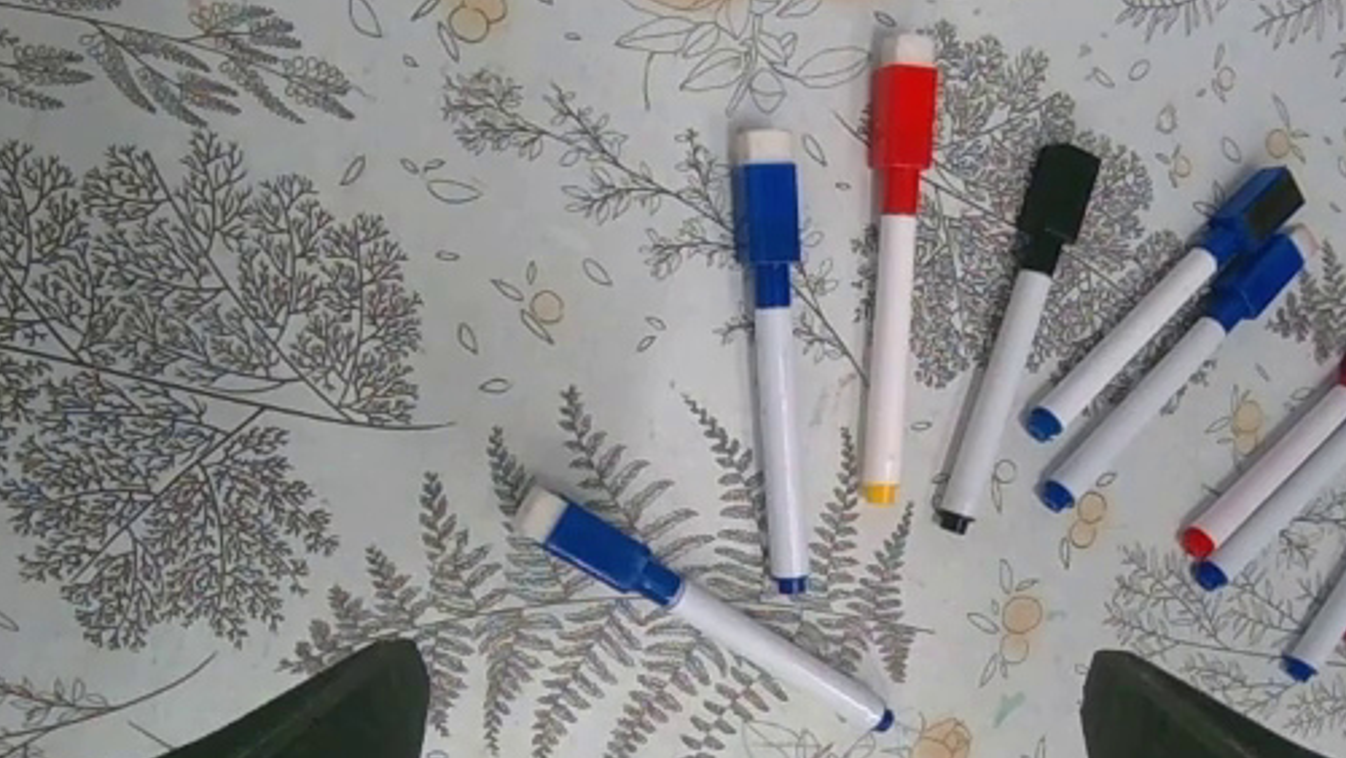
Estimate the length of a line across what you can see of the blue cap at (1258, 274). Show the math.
Physical size ≈ 3.3 cm
Edge pixels: (1214, 319), (1294, 239)
Apparent size = √((1294 - 1214)² + (319 - 239)²) = 113 px
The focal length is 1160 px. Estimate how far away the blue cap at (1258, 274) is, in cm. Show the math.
Distance = focal length · physical size / apparent size = 1160 · 3.3 / 113 = 33.9 cm
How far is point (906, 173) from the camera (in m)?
0.280
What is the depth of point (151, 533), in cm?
24.1
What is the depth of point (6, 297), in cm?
22.5
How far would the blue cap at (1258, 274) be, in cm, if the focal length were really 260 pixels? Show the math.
Distance = focal length · physical size / apparent size = 260 · 3.3 / 113 = 7.6 cm
